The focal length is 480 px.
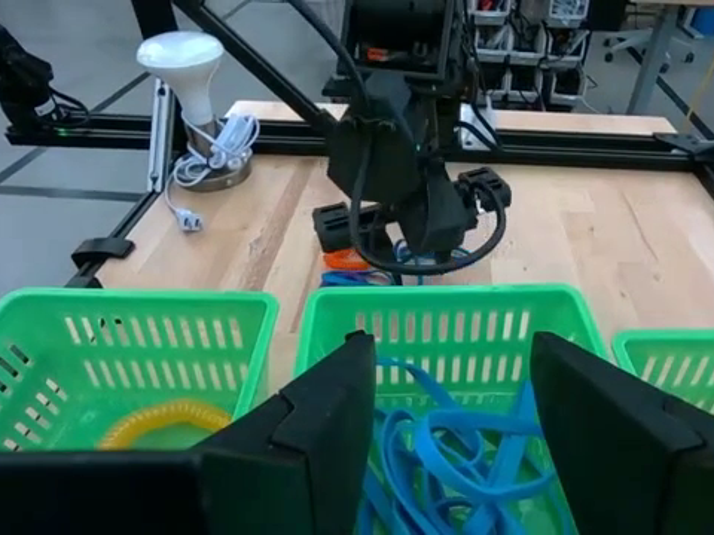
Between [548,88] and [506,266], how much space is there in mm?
2003

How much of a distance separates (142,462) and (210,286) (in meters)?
0.491

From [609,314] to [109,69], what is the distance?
3576 mm

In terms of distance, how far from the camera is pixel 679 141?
25.47 inches

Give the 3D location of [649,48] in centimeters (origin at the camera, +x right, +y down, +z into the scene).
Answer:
(148.0, -111.4, 227.6)

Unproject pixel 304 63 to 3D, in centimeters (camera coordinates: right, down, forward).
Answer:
(-33.1, -131.2, 312.1)

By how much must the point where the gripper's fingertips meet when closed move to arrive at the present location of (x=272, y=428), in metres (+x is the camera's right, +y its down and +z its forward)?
(-0.033, 0.002, -0.043)

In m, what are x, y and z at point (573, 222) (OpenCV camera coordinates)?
(0.262, -0.055, 0.557)

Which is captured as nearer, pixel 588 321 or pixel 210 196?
pixel 588 321

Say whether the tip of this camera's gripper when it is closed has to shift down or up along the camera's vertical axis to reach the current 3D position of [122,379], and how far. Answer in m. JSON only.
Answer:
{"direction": "down", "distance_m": 0.032}

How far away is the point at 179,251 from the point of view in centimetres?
55.3

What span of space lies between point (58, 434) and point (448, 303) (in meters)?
0.178

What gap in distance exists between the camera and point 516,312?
7.92 inches

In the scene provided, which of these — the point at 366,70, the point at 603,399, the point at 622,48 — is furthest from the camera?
the point at 622,48

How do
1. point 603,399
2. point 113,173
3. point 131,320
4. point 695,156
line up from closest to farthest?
point 603,399 → point 131,320 → point 695,156 → point 113,173

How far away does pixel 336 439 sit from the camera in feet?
0.233

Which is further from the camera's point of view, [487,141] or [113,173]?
[113,173]

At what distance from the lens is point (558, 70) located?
213.1 cm

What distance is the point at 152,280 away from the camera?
0.522 meters

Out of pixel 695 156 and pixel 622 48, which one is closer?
pixel 695 156

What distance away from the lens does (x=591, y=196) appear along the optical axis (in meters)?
0.594

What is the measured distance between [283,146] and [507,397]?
561 millimetres

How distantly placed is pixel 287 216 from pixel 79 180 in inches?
84.41

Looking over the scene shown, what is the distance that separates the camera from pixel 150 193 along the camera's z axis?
644mm

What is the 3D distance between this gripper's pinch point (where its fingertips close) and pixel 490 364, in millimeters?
117

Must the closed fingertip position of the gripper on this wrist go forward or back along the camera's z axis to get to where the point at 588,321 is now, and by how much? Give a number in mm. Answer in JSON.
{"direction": "forward", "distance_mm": 74}

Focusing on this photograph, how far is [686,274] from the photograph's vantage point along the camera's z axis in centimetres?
47.7
